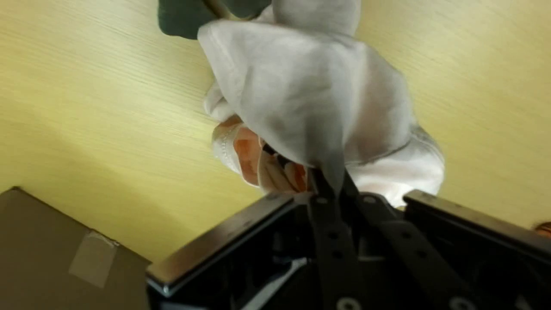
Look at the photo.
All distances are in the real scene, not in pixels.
Pixel (x=302, y=72) from pixel (x=101, y=133), distance? Reply in plain English. Looks like 35.6 centimeters.
how much deeper in the frame is pixel (x=101, y=133) than pixel (x=302, y=72)
Reply in plain English. Pixel (x=101, y=133) sits 25.3 centimeters further back.
Estimate how far from the lens pixel (x=12, y=276) is. Reply in plain English. The depth is 41.3 centimeters.
What's the camera depth reading for pixel (x=445, y=132)? Reply in plain English. Around 45.5 centimeters.
Is pixel (x=181, y=140) nearer to the point the photo was taken from than pixel (x=78, y=70)? (yes/no) No
Depth estimate for pixel (x=21, y=41), please. Reply in plain English. Looks like 34.0 centimeters.
